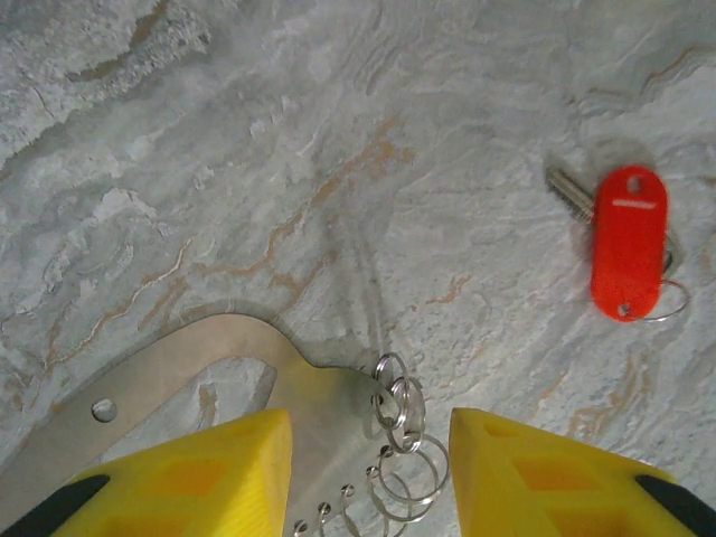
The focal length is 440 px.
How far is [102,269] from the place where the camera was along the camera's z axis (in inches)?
5.40

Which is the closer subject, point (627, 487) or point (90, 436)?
point (627, 487)

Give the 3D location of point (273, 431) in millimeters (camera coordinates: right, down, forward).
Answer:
(-16, 29, 79)

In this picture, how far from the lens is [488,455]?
6.9 centimetres

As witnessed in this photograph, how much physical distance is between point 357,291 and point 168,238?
6.1 centimetres

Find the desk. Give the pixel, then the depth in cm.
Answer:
[336, 134], 13.5 cm

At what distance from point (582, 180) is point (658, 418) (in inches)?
3.34

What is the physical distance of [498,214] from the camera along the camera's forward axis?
0.139 metres

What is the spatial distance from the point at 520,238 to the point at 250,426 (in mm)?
100

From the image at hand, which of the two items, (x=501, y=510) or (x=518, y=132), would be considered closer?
(x=501, y=510)

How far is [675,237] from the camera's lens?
0.461 feet

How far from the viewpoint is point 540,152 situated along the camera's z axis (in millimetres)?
137

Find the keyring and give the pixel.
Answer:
[224, 369]

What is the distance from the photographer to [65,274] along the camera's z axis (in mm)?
137

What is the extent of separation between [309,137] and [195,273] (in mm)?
56

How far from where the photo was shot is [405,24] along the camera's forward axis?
0.434ft

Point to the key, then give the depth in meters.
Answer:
(625,255), 0.135 meters

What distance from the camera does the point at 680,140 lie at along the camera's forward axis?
0.138 m

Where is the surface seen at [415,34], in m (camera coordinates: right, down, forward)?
(0.016, -0.071, 0.133)
